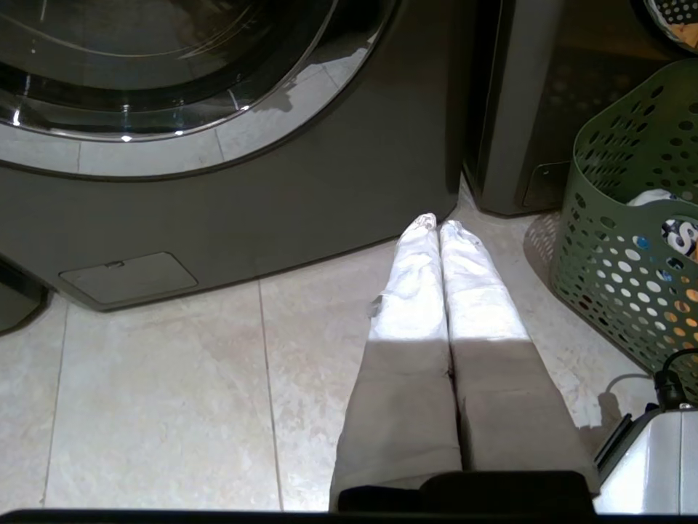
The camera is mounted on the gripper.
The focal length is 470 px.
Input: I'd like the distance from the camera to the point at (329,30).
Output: Approximately 45.1 centimeters.
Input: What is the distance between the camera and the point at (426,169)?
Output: Approximately 68.7 centimeters.
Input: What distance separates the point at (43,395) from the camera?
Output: Approximately 77.6 centimeters.
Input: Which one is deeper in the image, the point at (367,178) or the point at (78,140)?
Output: The point at (367,178).
